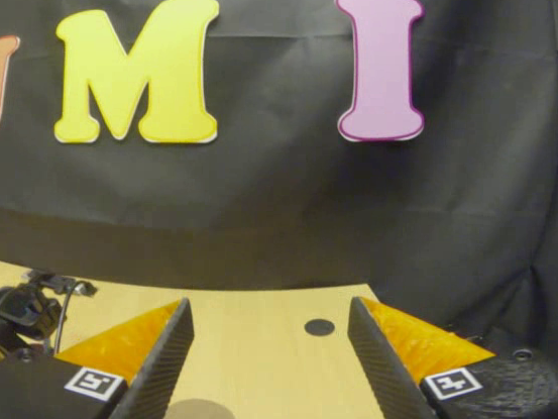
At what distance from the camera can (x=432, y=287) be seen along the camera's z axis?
65.4 cm

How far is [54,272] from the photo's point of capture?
1.924ft

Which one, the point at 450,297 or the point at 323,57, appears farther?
the point at 450,297

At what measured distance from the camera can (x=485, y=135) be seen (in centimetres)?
52.9

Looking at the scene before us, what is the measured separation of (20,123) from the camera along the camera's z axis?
1.612 ft

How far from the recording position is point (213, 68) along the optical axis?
50.4cm

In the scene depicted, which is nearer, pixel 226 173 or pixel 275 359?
pixel 275 359

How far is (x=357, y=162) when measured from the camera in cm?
55.1

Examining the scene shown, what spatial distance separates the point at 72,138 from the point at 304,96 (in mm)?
448

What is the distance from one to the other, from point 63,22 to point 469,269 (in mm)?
1062

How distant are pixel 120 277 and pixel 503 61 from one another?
94.3cm

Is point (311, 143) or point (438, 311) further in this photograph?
point (438, 311)

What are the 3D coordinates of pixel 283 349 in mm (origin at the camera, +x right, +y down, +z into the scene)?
(7, 268, 496)

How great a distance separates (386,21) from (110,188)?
0.615 metres

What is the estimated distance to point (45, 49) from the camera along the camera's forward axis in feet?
1.507

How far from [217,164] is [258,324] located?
336mm

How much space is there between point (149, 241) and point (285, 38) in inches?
19.53

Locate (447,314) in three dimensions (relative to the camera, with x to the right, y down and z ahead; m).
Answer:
(0.405, 0.306, 0.680)

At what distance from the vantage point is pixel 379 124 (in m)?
0.517

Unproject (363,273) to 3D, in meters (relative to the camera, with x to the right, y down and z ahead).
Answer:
(0.176, 0.155, 0.654)

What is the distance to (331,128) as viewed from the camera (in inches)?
20.78
